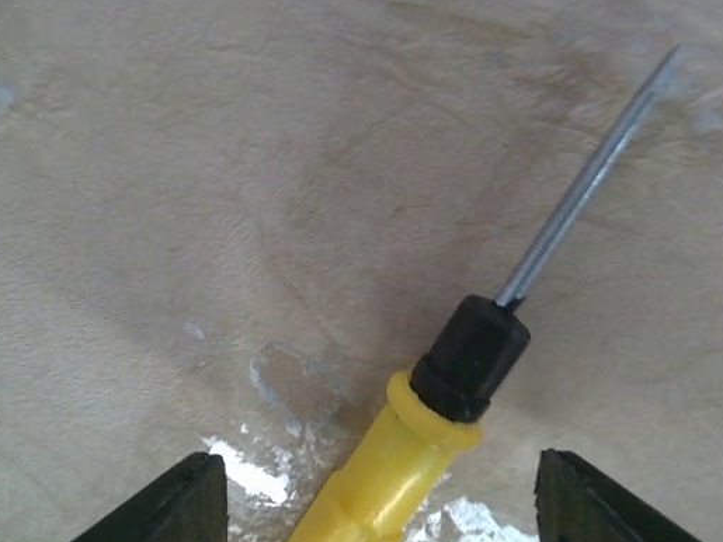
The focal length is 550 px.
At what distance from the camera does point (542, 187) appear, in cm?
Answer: Depth: 9.9 cm.
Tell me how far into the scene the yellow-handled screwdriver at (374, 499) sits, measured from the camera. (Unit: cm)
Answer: Looks like 9.5 cm.
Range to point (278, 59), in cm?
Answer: It's roughly 10.0 cm from the lens.
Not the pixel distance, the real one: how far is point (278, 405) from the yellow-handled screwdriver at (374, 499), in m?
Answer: My estimate is 0.028 m.
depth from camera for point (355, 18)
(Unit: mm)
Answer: Its depth is about 97 mm.
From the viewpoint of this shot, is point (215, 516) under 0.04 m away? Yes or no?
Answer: No
